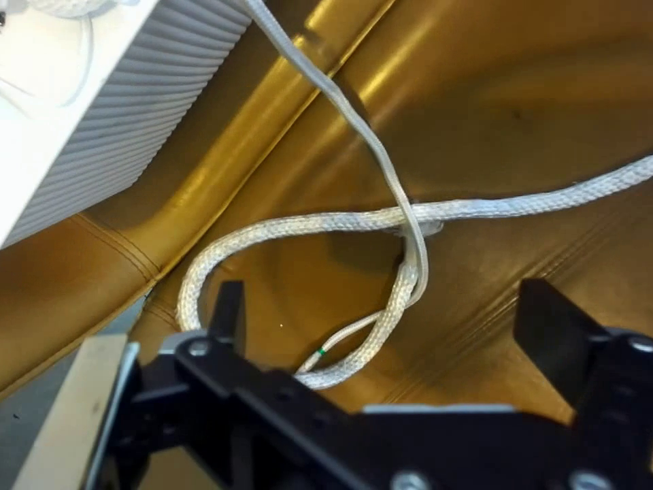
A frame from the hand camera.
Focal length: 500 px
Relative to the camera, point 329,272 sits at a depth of 38.4 cm.
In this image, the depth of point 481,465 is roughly 8.0 cm.
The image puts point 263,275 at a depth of 38.5 cm.
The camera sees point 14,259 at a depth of 30.4 cm.
